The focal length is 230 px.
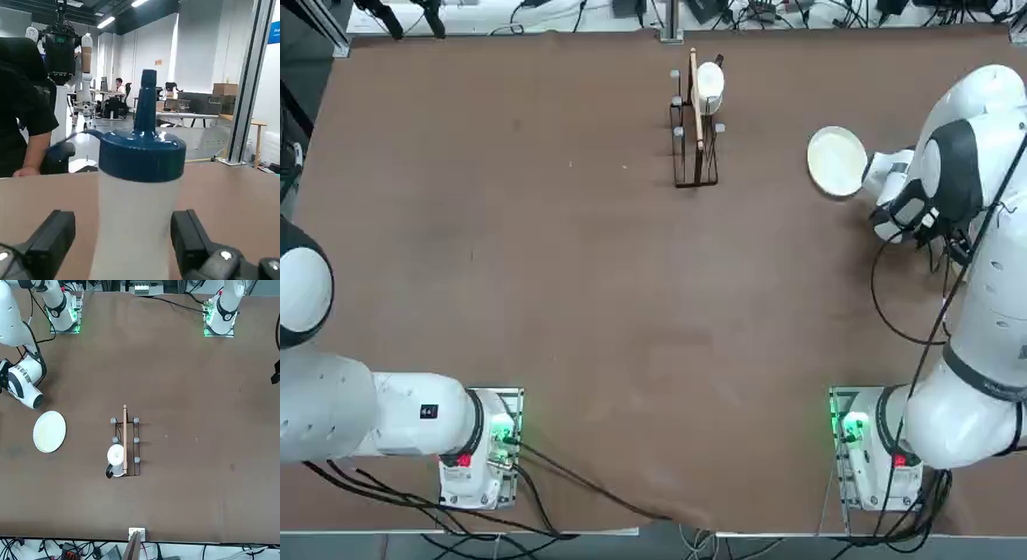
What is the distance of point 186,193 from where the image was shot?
0.44m

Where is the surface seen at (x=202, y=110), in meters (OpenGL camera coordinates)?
(0.681, 0.317, -2.482)

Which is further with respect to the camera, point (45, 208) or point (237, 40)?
point (237, 40)

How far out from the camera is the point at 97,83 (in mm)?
6183

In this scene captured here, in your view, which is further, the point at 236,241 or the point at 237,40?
the point at 237,40

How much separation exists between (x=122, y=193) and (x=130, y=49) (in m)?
6.69

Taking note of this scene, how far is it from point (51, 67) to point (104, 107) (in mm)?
4136

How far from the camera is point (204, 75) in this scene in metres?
4.98

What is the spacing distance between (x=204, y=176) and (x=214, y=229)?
0.23m

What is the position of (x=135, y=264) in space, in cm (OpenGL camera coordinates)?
(-0.3, -7.6, -13.6)

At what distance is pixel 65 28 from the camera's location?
5.826 feet

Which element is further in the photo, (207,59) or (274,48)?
(207,59)

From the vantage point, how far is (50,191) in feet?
1.30

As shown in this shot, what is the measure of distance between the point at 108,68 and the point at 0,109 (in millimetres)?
5816

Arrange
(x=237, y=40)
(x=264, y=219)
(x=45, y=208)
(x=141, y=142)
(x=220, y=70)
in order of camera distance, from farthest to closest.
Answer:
(x=220, y=70), (x=237, y=40), (x=264, y=219), (x=45, y=208), (x=141, y=142)

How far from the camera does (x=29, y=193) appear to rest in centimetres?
38.1

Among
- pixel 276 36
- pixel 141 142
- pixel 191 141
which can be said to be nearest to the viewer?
pixel 141 142

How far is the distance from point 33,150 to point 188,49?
5279 mm

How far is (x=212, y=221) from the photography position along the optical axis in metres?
0.34

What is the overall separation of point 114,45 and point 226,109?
458.4cm

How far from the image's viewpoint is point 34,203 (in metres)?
0.35

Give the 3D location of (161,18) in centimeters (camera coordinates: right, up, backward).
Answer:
(56.2, 313.3, -580.8)

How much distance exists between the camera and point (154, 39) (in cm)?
605.1
